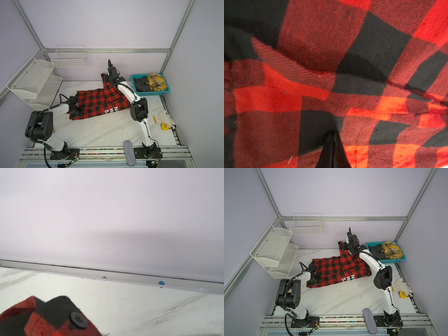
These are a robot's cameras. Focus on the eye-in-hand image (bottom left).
- Estimate how far from the lens the spot at (158, 284) is.
- 36.5 centimeters
- The spot at (147, 308) or the spot at (22, 245): which one is nearer the camera?
- the spot at (147, 308)
- Estimate the distance between the camera and the spot at (79, 240).
- 34.0 centimeters
- How far apart, point to point, are the spot at (194, 280) and the spot at (83, 268)?
- 24.1 centimeters
- how far is the spot at (128, 252) from the spot at (147, 308) in real life
- 10.9 centimeters
